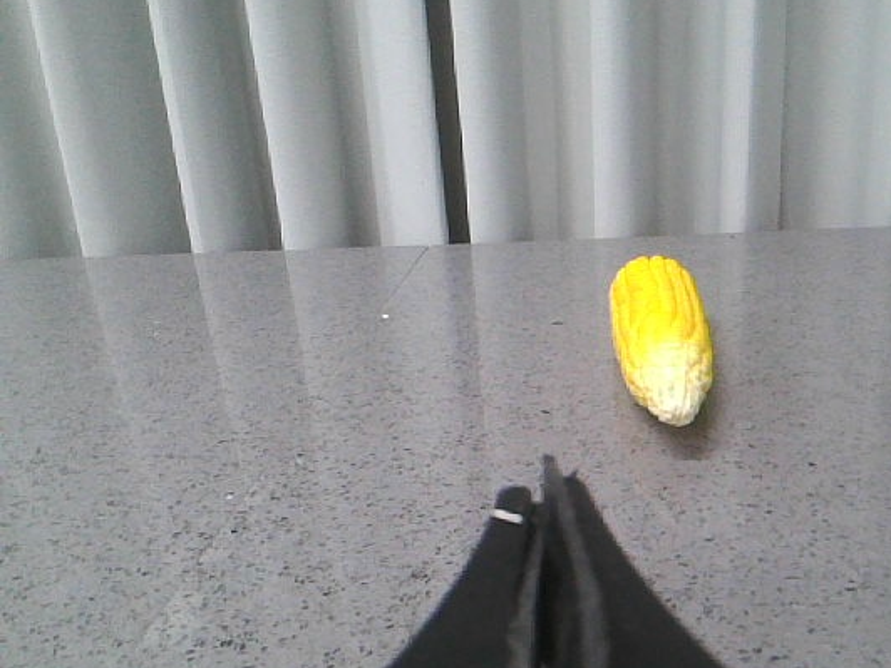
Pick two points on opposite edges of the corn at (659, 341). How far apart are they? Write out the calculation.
Physical size ≈ 4.7 cm
Opposite edges: (614, 350), (711, 331)
Size in the image = √((711 − 614)² + (350 − 331)²) = 99 px
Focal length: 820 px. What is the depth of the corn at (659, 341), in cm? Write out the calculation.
Distance = focal length × physical size / size in the image = 820 × 4.7 / 99 = 38.9 cm
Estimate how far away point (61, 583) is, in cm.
29.6
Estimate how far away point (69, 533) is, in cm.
32.6
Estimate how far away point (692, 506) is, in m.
0.319
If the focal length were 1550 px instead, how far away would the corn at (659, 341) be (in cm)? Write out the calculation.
Distance = focal length × physical size / size in the image = 1550 × 4.7 / 99 = 73.6 cm
